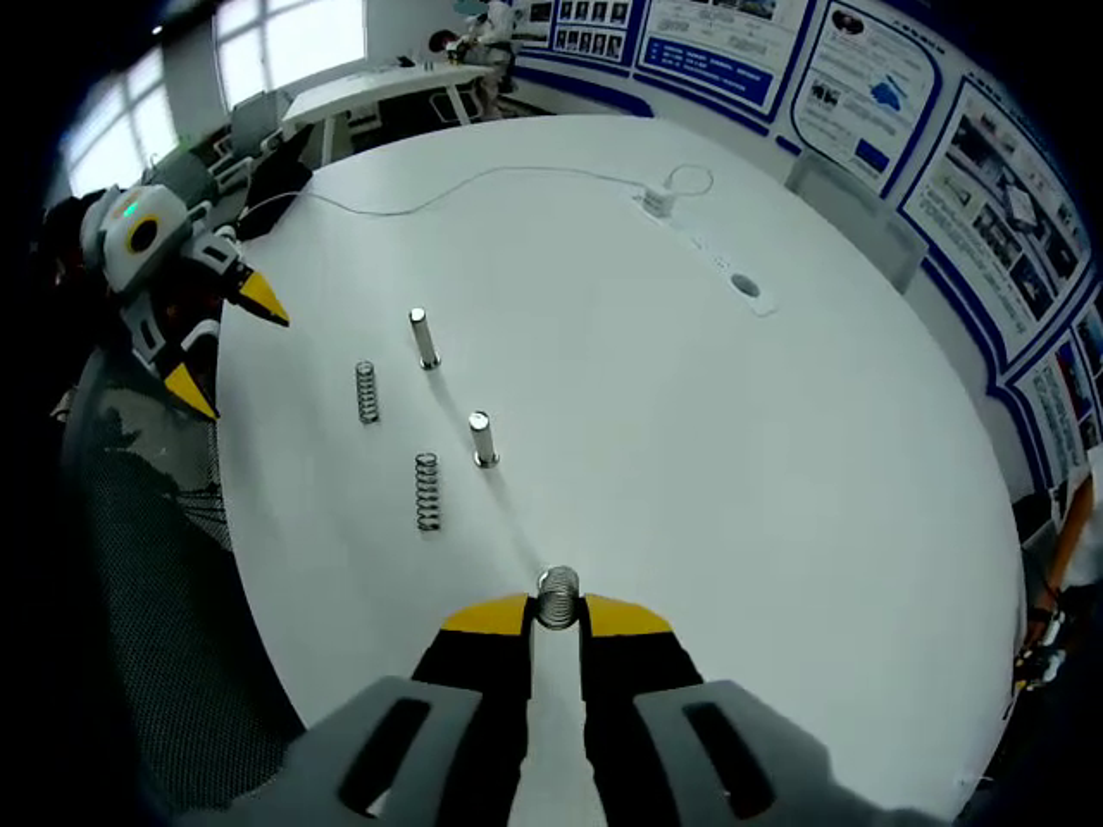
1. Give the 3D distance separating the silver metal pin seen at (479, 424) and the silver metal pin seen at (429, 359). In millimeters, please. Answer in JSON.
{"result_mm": 106}
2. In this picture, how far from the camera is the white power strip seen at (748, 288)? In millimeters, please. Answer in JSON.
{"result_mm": 382}
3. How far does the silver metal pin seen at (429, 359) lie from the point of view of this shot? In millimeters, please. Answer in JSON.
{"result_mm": 271}
